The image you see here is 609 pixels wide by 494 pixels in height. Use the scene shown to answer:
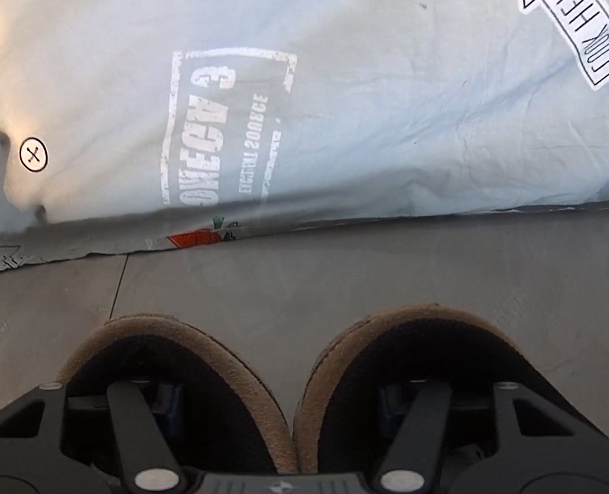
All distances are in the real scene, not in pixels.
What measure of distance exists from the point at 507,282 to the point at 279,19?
9.02 inches

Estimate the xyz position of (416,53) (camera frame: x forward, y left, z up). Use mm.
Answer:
(224, -68, 115)

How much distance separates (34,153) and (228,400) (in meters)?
0.27

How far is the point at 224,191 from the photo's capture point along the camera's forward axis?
0.29 metres

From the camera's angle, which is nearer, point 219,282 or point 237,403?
point 237,403

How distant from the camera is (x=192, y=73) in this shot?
22.9 centimetres

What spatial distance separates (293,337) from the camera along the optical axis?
0.803 ft

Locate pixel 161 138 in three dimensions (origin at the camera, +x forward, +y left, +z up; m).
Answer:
(0.258, 0.094, 0.072)

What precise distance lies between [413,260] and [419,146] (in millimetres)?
80

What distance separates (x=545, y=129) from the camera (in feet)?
0.83

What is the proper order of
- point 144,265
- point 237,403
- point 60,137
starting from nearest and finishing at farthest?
point 237,403 < point 60,137 < point 144,265

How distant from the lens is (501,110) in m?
0.25

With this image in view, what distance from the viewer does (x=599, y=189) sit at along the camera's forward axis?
0.965 ft

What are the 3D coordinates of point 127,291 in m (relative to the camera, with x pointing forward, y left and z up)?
(0.271, 0.122, -0.030)

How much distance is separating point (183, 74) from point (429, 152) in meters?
0.17

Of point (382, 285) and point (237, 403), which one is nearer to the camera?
point (237, 403)

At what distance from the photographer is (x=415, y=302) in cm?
26.3

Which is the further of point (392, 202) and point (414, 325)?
point (392, 202)

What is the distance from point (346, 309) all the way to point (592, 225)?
25.5 cm

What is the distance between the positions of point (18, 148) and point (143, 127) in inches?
4.06

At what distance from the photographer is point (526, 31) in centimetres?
20.6

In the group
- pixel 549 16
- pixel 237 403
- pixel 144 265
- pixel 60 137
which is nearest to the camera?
pixel 237 403

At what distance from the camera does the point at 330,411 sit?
84mm
